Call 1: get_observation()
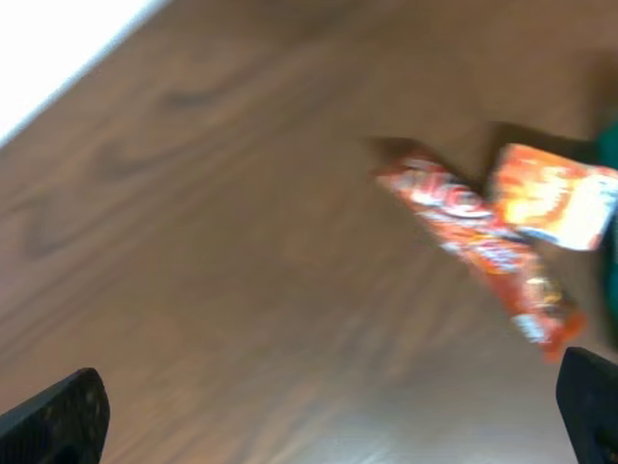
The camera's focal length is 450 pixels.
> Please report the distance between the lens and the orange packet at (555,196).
Approx. 11.3 inches
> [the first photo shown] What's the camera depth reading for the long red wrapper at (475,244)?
Approx. 11.9 inches
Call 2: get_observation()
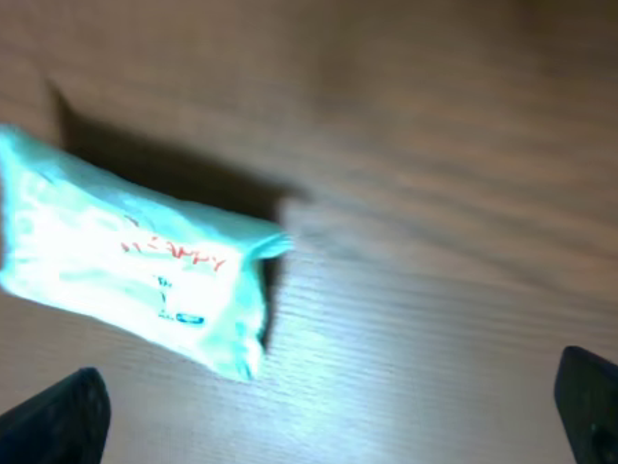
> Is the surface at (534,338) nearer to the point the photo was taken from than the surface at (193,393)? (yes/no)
Yes
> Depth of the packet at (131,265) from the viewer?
Approx. 6.8 inches
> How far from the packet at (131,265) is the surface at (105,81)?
Approx. 2.9 inches
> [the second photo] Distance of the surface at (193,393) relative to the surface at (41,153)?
Approx. 5.1 inches
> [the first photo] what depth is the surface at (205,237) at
Approx. 14.1 inches
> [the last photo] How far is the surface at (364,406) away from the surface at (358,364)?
Approx. 0.9 inches
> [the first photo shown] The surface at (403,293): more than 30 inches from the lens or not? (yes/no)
No
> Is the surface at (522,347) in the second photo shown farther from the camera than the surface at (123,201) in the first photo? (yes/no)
No
